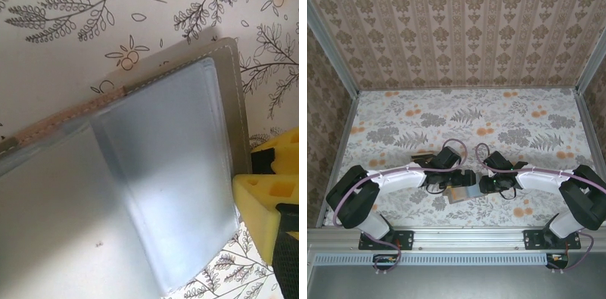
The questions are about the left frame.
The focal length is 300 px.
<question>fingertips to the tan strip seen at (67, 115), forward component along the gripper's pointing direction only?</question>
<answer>Around 1.3 in.</answer>
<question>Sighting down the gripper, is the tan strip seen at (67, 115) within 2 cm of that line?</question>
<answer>No.</answer>
